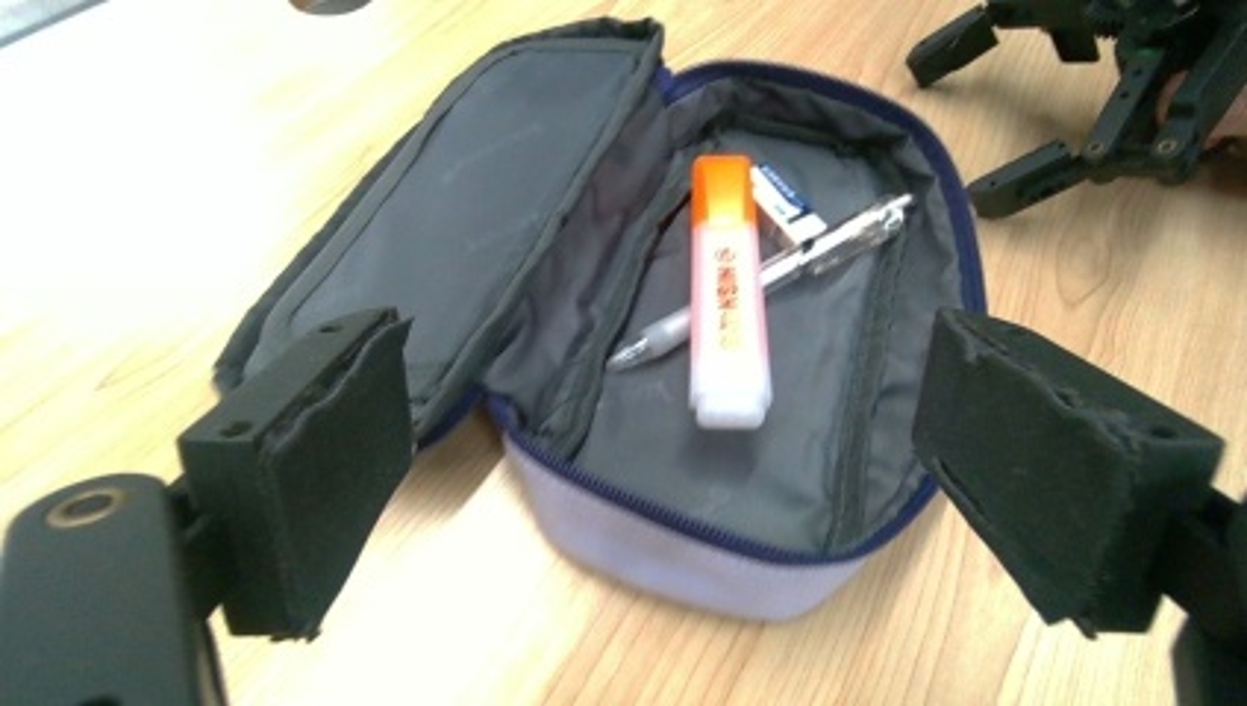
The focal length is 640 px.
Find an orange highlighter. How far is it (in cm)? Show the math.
Position in the image: (730, 375)
Edge pixels: (692, 292), (760, 292)
Size in pixels = 760 - 692 = 68 px
Real size ≈ 2.3 cm
Distance from the camera = focal length · real size / size in pixels = 640 · 2.3 / 68 = 21.6 cm
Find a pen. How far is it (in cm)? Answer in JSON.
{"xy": [872, 227], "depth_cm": 25.5}
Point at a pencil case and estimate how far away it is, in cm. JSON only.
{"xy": [507, 230], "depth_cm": 22.4}
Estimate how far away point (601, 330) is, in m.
0.238
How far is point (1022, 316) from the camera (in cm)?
26.3
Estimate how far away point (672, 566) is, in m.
0.178
